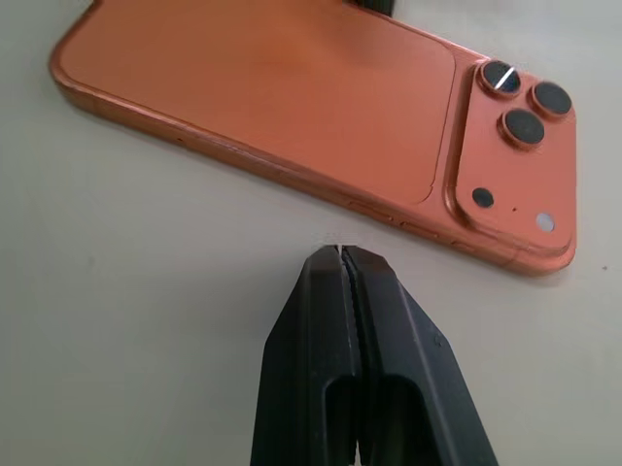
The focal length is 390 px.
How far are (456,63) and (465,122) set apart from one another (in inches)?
0.98

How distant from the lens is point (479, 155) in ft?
0.372

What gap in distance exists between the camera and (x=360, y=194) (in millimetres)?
101

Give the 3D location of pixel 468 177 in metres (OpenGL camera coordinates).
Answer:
(0.047, 0.016, -0.110)

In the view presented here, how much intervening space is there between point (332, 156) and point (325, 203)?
0.013 m

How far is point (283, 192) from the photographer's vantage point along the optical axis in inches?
4.23

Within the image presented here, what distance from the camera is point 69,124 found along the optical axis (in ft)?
0.342

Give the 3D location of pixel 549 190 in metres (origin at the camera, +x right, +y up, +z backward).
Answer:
(0.072, 0.012, -0.113)

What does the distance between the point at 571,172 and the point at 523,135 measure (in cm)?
1.9

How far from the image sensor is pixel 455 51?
130mm

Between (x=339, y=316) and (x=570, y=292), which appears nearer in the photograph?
(x=339, y=316)

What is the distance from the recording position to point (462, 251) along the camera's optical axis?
0.108 metres

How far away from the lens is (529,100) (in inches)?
4.90

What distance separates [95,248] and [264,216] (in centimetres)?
4.3

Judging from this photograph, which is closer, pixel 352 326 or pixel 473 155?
pixel 352 326

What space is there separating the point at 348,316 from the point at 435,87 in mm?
91

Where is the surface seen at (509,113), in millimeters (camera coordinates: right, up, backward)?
(64, 38, -119)

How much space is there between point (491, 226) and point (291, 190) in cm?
5.6

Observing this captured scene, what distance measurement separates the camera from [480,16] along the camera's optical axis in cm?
15.1

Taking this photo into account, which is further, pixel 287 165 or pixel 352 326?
pixel 287 165

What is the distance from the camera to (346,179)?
0.330ft
